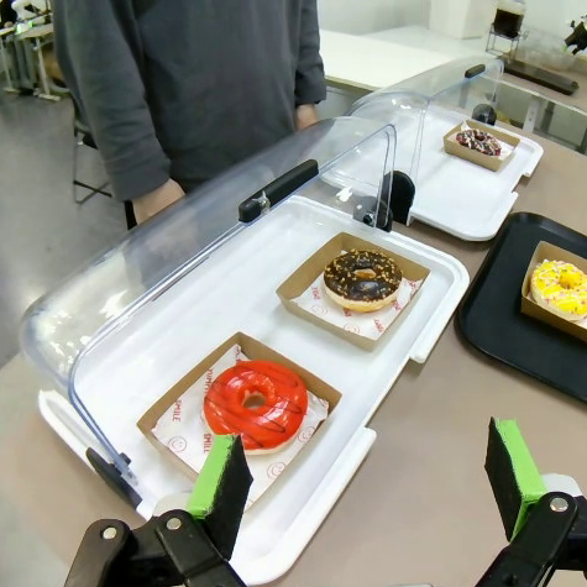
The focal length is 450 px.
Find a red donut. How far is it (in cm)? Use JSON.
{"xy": [270, 425], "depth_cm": 37.6}
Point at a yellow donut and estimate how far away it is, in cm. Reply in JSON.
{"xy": [562, 289], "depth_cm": 53.9}
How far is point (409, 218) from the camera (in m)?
0.65
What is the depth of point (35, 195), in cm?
212.7
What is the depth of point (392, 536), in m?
0.35
